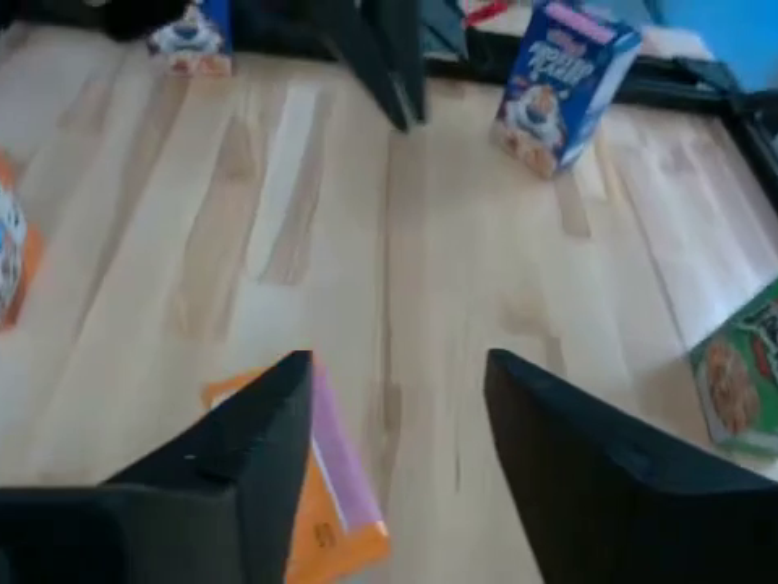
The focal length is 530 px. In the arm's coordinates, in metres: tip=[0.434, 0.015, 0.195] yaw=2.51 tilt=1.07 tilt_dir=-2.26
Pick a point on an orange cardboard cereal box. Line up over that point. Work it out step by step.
Orange cardboard cereal box: pixel (341, 537)
Spot straight below the gripper: (369, 501)
Offset right in the image ≈ -0.009 m
Offset up in the image ≈ -0.010 m
Image right, in the arm's axes = (cos(yaw), sin(yaw)) = (cos(2.51), sin(2.51)) = (-0.807, 0.590)
Image up, in the arm's axes = (-sin(yaw), cos(yaw)) = (-0.590, -0.807)
Move = offset right × image right + offset up × image up = -0.009 × (-0.807, 0.590) + (-0.010) × (-0.590, -0.807) = (0.013, 0.003) m
Goal = tip + move = (0.434, 0.015) + (0.013, 0.003) = (0.447, 0.018) m
Length of the move = √(0.013² + 0.003²) = 0.013 m
Lined up already (within 0.02 m)? 0.013 < 0.02, so yes
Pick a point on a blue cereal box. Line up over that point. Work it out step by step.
Blue cereal box: pixel (190, 42)
Spot straight below the gripper: (369, 501)
Offset right in the image ≈ -0.144 m
Offset up in the image ≈ 0.405 m
Image right, in the arm's axes = (cos(yaw), sin(yaw)) = (cos(2.51), sin(2.51)) = (-0.807, 0.590)
Image up, in the arm's axes = (-sin(yaw), cos(yaw)) = (-0.590, -0.807)
Move = offset right × image right + offset up × image up = -0.144 × (-0.807, 0.590) + 0.405 × (-0.590, -0.807) = (-0.123, -0.412) m
Goal = tip + move = (0.434, 0.015) + (-0.123, -0.412) = (0.311, -0.397) m
Length of the move = √((-0.123)² + (-0.412)²) = 0.430 m
Lined up already (within 0.02 m)? 0.430 ≥ 0.02, so no
